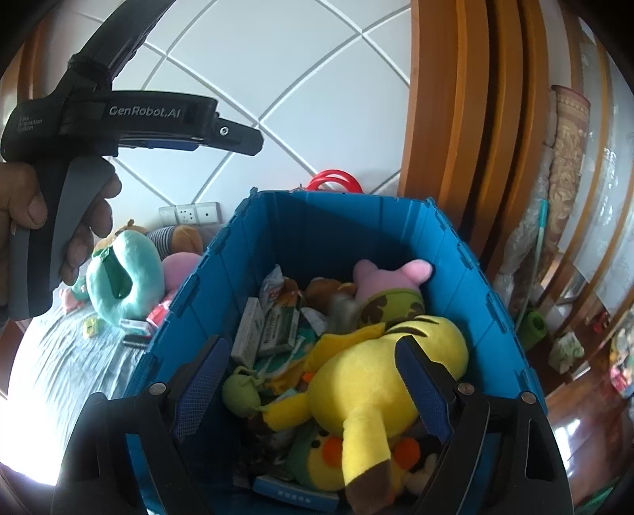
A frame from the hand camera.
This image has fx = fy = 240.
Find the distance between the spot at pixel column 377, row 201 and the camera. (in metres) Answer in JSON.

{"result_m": 0.516}

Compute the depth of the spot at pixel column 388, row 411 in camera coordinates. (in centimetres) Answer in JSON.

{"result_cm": 19.3}

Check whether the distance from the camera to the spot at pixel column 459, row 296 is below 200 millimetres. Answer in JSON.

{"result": false}

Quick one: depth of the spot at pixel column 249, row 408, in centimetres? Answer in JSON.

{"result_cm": 29.4}

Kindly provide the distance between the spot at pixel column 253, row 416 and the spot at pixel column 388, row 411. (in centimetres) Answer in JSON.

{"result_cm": 17.7}

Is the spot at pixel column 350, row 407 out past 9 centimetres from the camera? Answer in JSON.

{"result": true}

